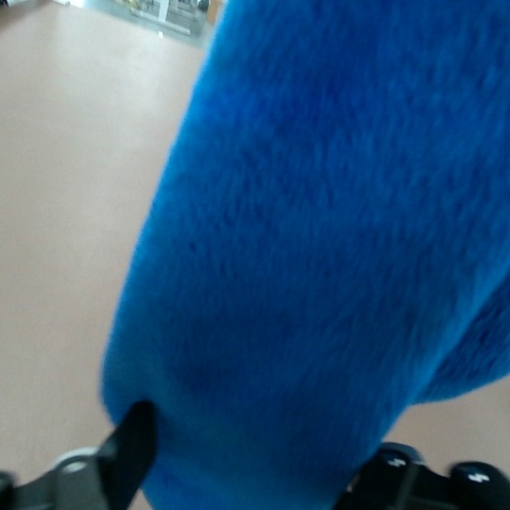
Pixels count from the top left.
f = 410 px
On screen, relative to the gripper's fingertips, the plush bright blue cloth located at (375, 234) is higher.
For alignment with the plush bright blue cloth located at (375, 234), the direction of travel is right.
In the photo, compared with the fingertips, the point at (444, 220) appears higher.
